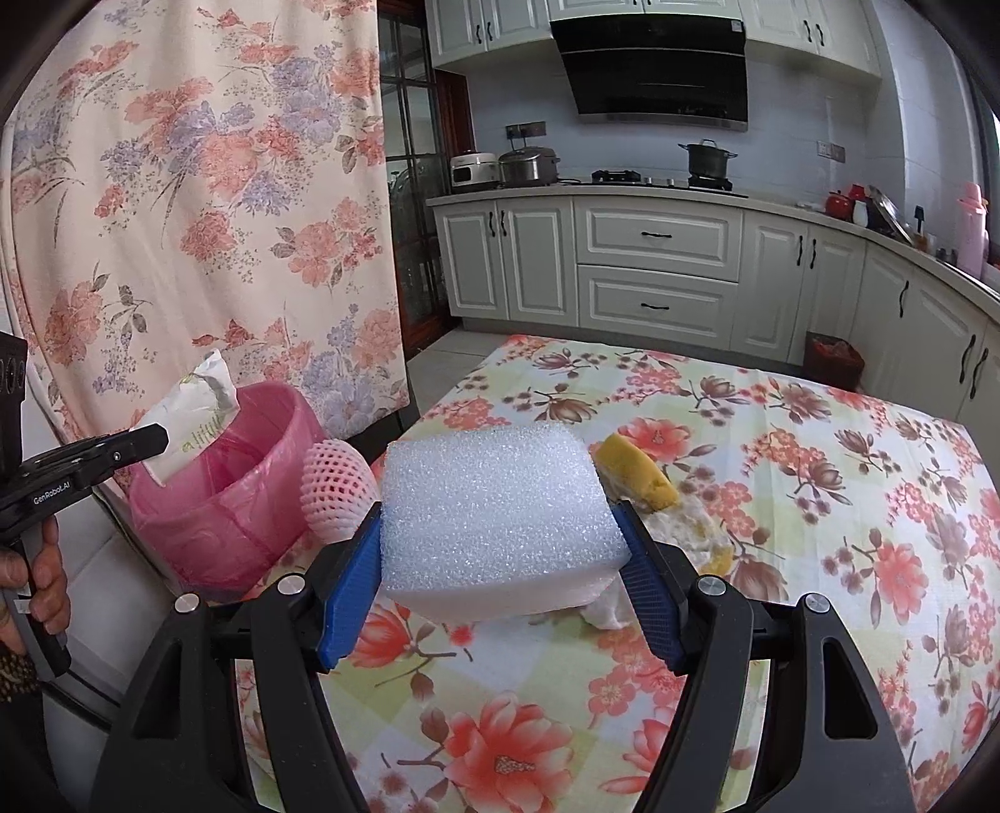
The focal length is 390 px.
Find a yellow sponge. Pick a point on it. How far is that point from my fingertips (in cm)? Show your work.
Where the fingertips would meet: at (505, 520), depth ≈ 12.9 cm
Yellow sponge: at (626, 467), depth ≈ 25.7 cm
Forward = object depth − fingertip depth = 25.7 − 12.9 = 12.8 cm
Right of the fingertips ≈ 8.5 cm
Down from the fingertips ≈ 0.1 cm
Straight-line distance = √(forward² + right² + down²) = √(12.8² + 8.5² + 0.1²) = 15.4 cm
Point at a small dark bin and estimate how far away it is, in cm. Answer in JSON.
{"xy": [831, 363], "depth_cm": 107.8}
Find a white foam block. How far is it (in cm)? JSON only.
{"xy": [498, 520], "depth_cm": 10.3}
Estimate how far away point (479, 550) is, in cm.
9.7
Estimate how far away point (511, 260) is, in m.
1.807
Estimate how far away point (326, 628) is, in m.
0.065
